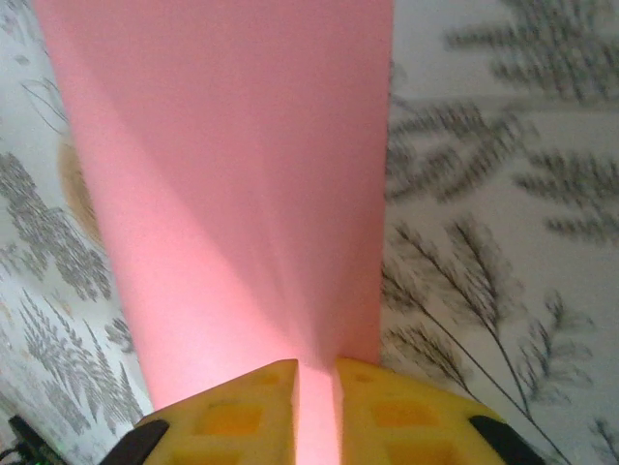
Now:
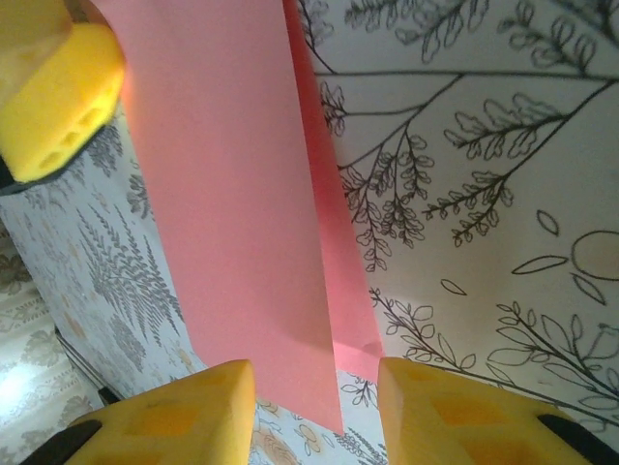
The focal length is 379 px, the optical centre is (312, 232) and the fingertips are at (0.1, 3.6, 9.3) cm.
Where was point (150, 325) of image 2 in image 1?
[105, 417]
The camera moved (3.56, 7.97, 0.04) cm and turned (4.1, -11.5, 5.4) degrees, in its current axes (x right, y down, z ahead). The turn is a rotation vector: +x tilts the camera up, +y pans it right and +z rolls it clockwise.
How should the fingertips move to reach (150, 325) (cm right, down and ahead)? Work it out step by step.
Match in image 1: (105, 417)
Lens distortion: small
With the camera's turn undone = (105, 417) rotated by (-4.1, 11.5, -5.4) degrees = (207, 450)
Disparity in y = 450 - 325 = 125 px
Pixels from centre = 450 - 232 = 218 px
Depth = (focal length * move down - pixels from centre * move ahead) / disparity = (379 * 7.97 - 218 * 0.04) / 125 = (3020.63 - 8.72) / 125 = 3011.91 / 125 = 24.1 cm
Right of the camera = (x - centre x) * depth / focal length = (150 - 312) * 24.1 / 379 = -10.3 cm
Down from the camera = (y - centre y) * depth / focal length = (325 - 232) * 24.1 / 379 = 5.9 cm
From the fingertips = (right, down, depth) - fingertips = (-10.3, 5.9, 24.1) - (0.1, 3.6, 9.3) = (-10.4, 2.3, 14.8) cm
Would the fingertips close on that exact spot? no
